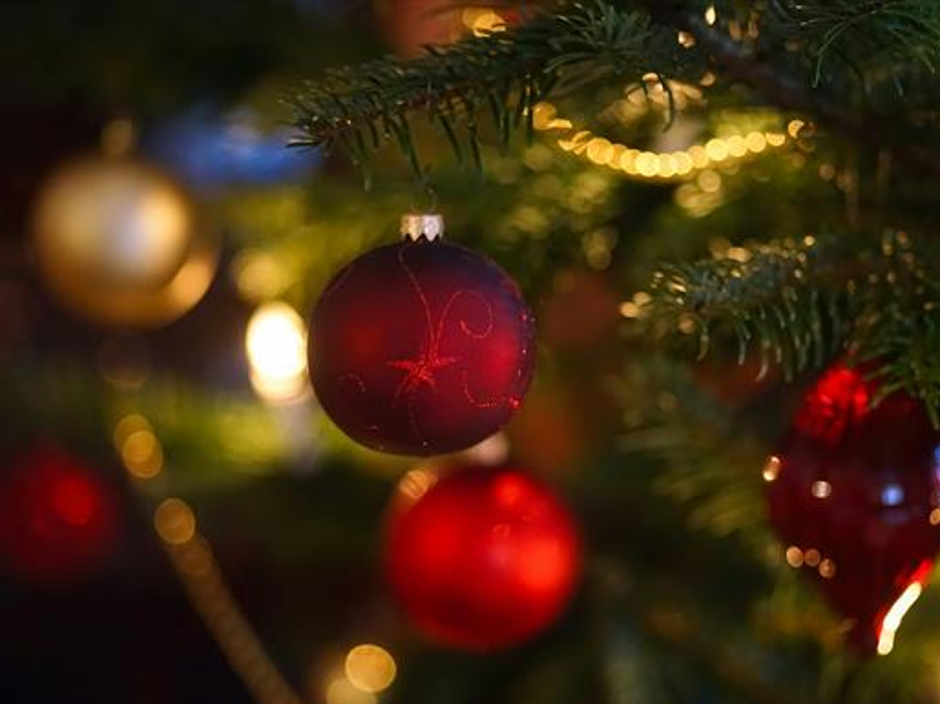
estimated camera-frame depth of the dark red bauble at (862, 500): 672mm
